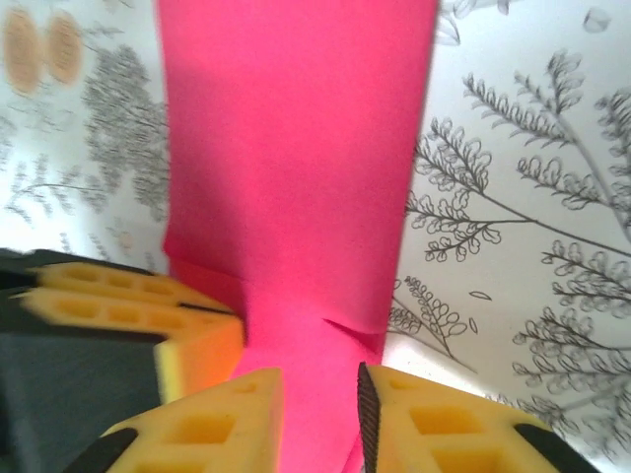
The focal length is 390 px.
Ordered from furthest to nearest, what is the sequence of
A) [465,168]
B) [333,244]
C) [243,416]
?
[333,244]
[465,168]
[243,416]

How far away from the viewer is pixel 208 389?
77 mm

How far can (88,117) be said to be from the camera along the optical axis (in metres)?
0.169

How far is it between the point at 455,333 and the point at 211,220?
87 millimetres

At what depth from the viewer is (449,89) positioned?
8.9 cm

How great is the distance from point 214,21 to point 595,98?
10.7 centimetres

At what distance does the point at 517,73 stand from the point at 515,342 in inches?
2.38

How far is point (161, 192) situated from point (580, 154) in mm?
136

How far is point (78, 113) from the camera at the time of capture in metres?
0.173

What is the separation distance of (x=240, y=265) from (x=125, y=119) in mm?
80

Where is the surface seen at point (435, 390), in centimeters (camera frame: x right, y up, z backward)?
(2.3, -3.0, -7.4)

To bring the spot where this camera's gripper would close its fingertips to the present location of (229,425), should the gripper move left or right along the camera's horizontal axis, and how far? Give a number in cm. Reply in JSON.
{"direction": "left", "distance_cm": 1.7}

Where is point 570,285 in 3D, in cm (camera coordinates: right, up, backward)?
(5.4, -1.1, -8.2)

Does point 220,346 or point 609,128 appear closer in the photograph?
point 609,128

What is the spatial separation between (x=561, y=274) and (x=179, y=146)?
125mm

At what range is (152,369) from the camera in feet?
0.320

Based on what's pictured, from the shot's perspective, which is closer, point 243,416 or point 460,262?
point 243,416

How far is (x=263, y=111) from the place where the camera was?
0.116m

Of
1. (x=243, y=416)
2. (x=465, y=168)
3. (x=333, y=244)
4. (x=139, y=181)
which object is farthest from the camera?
(x=139, y=181)

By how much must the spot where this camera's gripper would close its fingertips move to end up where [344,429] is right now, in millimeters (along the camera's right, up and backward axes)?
(7, -25, -27)

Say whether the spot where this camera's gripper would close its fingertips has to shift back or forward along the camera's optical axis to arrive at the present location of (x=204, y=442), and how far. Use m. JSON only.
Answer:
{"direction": "back", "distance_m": 0.023}

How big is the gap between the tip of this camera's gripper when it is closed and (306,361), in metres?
0.031

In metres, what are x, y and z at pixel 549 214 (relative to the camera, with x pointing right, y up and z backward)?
(0.050, 0.005, -0.082)

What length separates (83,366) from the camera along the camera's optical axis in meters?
0.089

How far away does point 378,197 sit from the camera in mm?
102

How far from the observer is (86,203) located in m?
0.181
